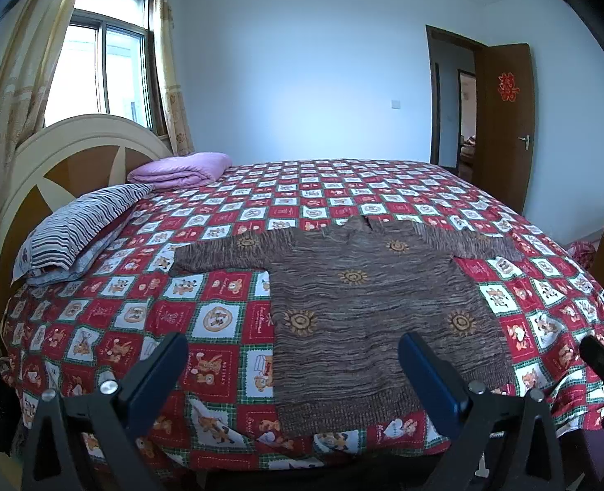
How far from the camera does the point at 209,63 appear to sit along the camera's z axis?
1.808m

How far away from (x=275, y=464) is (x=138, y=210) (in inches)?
43.06

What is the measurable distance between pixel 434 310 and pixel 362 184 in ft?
2.450

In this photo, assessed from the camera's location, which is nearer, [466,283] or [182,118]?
[466,283]

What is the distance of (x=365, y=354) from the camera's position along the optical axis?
1.033 feet

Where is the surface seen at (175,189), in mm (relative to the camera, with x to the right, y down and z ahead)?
(-644, -299, 1159)

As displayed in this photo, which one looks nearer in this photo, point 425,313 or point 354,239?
point 425,313

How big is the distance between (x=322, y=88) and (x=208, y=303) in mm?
2293

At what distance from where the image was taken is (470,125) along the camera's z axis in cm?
353.8

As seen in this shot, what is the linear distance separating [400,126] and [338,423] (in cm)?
261.5

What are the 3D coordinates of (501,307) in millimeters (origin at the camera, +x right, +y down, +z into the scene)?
(384, 109, 357)

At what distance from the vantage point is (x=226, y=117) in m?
2.083

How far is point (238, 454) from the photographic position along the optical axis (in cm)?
22.3

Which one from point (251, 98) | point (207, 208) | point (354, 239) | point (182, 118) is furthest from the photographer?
point (251, 98)

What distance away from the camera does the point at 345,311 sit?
38.7cm

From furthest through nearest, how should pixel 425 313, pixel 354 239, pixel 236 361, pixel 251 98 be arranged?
1. pixel 251 98
2. pixel 354 239
3. pixel 425 313
4. pixel 236 361

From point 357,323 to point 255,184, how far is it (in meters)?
0.888

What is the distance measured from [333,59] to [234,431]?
8.586 feet

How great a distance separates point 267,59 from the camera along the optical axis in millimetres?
1862

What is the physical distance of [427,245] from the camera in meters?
0.543

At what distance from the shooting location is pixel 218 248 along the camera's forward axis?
1.931 feet

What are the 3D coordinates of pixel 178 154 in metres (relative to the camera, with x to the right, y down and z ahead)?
(-0.939, -0.721, 1.688)

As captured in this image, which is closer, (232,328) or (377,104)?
(232,328)
